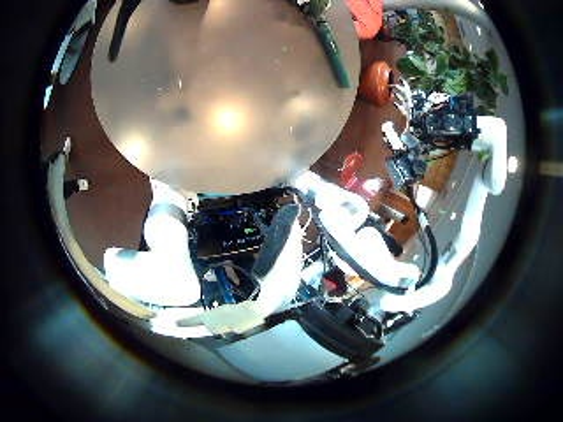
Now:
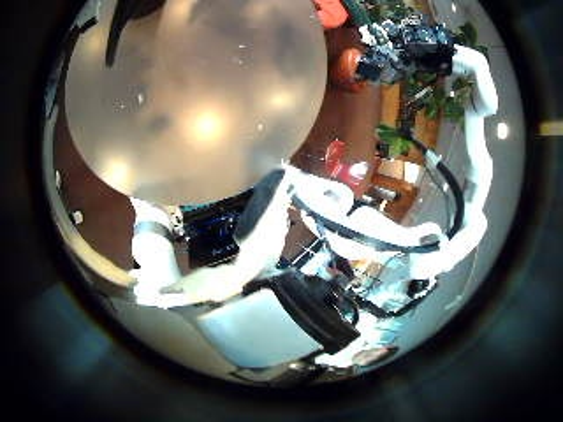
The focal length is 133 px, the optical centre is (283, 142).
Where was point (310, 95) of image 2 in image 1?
[338, 110]
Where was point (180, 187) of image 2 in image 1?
[200, 175]
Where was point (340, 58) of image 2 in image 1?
[369, 71]
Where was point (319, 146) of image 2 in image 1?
[338, 156]
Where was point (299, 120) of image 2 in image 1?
[324, 132]
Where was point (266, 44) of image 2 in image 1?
[302, 51]
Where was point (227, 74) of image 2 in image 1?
[263, 76]
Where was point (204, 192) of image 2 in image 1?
[224, 184]
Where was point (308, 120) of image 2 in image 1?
[332, 130]
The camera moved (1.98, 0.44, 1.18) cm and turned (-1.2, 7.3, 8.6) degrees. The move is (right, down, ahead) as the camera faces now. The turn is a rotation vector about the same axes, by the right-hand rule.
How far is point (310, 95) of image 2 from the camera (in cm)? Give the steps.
Match in image 1: (338, 110)
Lens distortion: small
Without the rotation = (338, 110) rotated by (1.2, -7.3, -8.6) degrees = (314, 102)
Parallax in y = 102 - 95 = 7 px, too small to triangulate
Depth by eye ≈ 49.6 cm
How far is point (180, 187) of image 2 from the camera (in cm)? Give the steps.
Match in image 1: (200, 175)
Lens distortion: too large to triangulate
Depth by eye ≈ 25.2 cm
